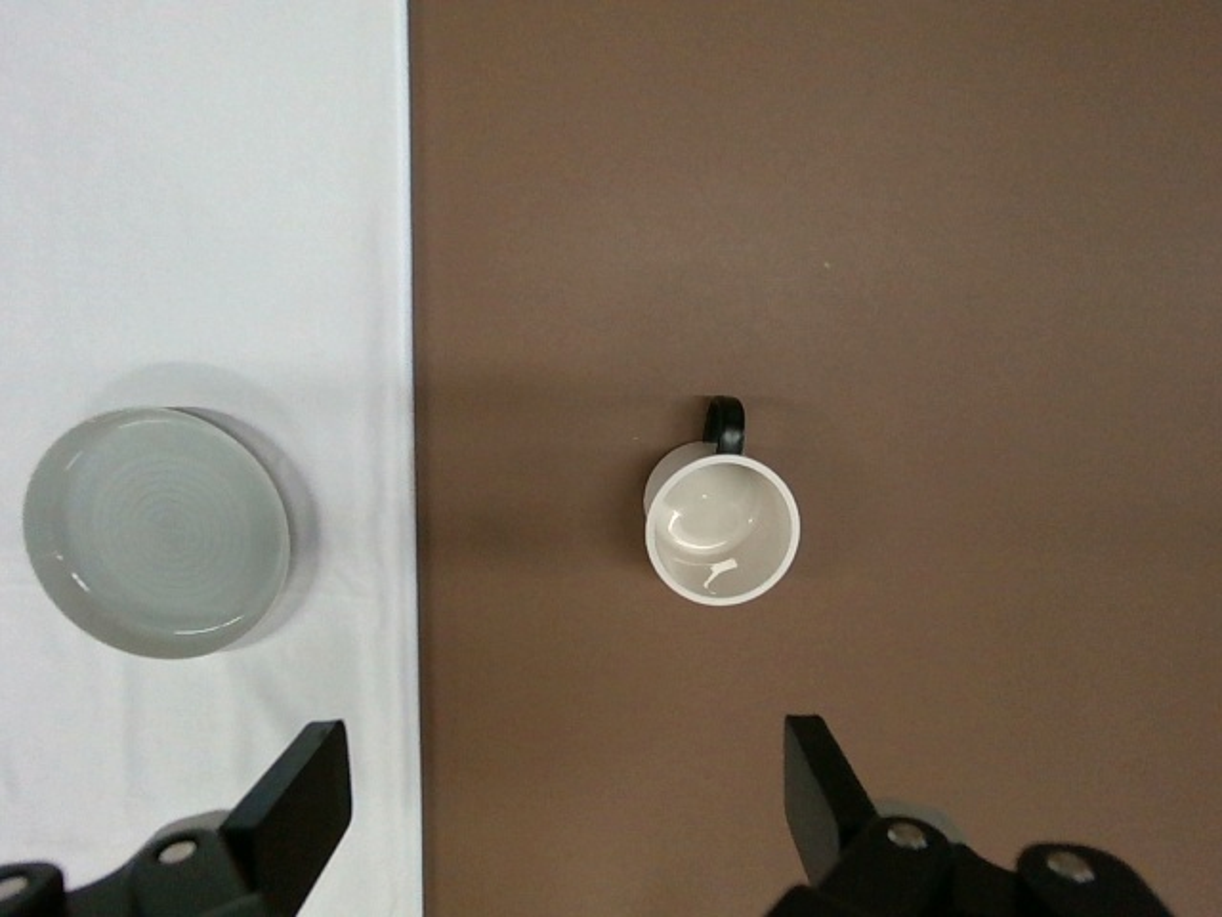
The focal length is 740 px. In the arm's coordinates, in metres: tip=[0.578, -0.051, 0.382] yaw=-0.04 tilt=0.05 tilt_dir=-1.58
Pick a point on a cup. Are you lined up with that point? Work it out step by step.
Cup: pixel (722, 526)
Where the gripper would land: (594, 459)
Error right in the picture ≈ 0.092 m
Error up in the picture ≈ -0.049 m
Picture right, in the arm's axes = (cos(yaw), sin(yaw)) = (cos(-0.04), sin(-0.04)) = (0.999, -0.040)
Picture up, in the arm's axes = (-sin(yaw), cos(yaw)) = (0.040, 0.999)
Move = error right × picture right + error up × picture up = 0.092 × (0.999, -0.040) + (-0.049) × (0.040, 0.999) = (0.090, -0.053) m
Goal = tip + move = (0.578, -0.051) + (0.090, -0.053) = (0.668, -0.104) m
Distance to move = √(0.090² + (-0.053)²) = 0.104 m
Lined up (within 0.02 m)? 0.104 ≥ 0.02, so no
